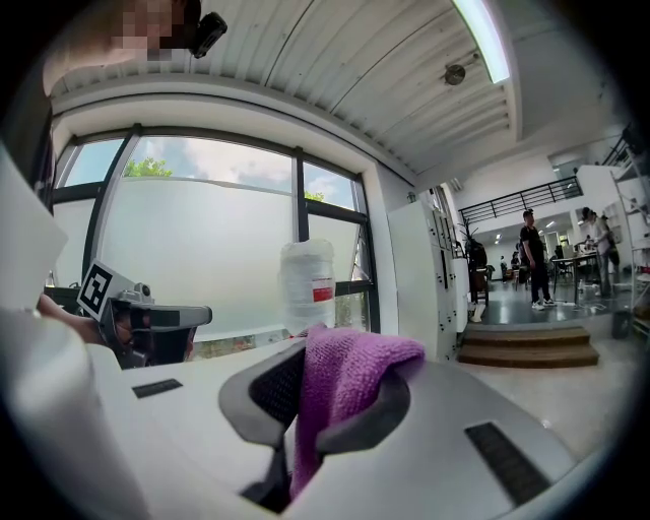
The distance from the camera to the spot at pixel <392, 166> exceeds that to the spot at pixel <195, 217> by 101 cm.
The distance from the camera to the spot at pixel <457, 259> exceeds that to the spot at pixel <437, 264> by 39 cm.
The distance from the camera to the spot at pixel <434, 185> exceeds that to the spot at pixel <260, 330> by 103 cm.
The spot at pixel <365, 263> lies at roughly 183 cm from the camera.
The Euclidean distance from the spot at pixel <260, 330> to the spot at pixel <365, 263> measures 135 cm.
